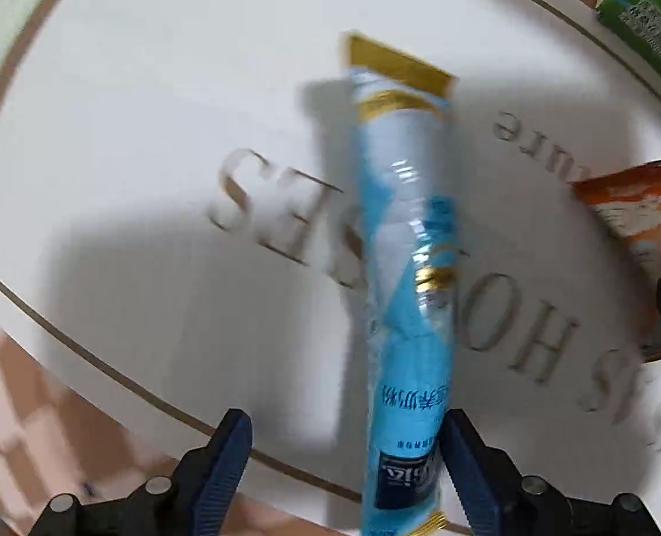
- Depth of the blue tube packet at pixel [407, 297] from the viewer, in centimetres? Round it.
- 8 cm.
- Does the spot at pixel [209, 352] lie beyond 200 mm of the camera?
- No.
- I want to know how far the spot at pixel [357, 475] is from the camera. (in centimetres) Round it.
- 11 cm.
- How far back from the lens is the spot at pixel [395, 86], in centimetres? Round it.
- 8 cm.
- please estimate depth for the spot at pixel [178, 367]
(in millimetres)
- 115 mm.
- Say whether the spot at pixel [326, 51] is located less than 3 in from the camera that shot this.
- No.
